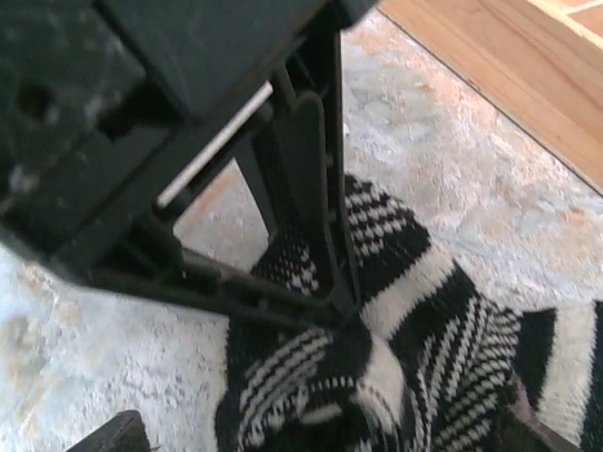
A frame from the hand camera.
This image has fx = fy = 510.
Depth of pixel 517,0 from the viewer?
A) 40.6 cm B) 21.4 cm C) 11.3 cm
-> B
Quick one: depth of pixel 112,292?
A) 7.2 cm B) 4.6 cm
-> A
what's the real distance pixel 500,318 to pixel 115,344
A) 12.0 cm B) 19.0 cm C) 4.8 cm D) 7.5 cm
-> A
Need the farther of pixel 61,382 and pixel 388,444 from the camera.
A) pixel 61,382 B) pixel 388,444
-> A
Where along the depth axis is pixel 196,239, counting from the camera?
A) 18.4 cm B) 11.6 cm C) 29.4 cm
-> A
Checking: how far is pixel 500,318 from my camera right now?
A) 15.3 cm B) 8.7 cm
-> A
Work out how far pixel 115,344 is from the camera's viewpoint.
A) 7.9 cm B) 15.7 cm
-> B
